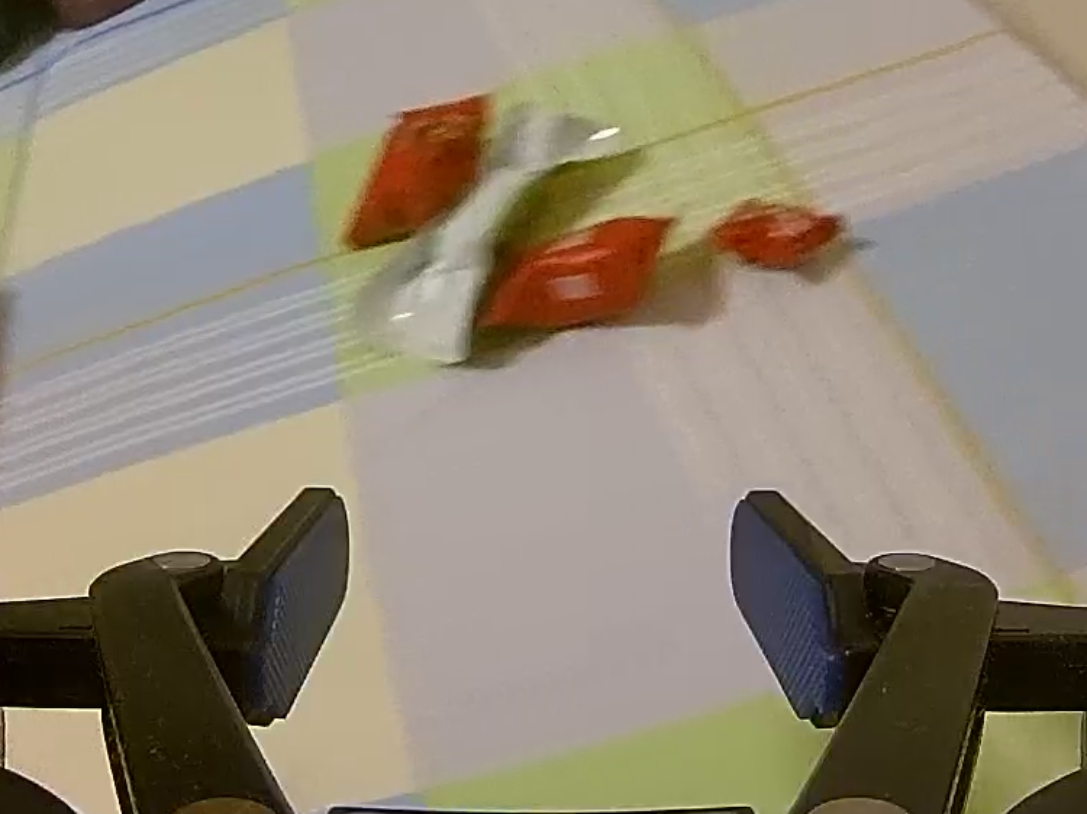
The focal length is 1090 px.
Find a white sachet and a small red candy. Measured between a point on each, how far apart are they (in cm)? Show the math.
White sachet: pixel (483, 226), depth ≈ 38.1 cm
Small red candy: pixel (773, 238), depth ≈ 35.2 cm
Gap in the image plane ≈ 9.7 cm
Depth gap = 38.1 − 35.2 = 2.9 cm
Total distance = √(gap in the image plane² + depth gap²) = √(9.7² + 2.9²) = 10.1 cm
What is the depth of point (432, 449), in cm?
34.7
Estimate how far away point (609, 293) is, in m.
0.348
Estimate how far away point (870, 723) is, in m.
0.067
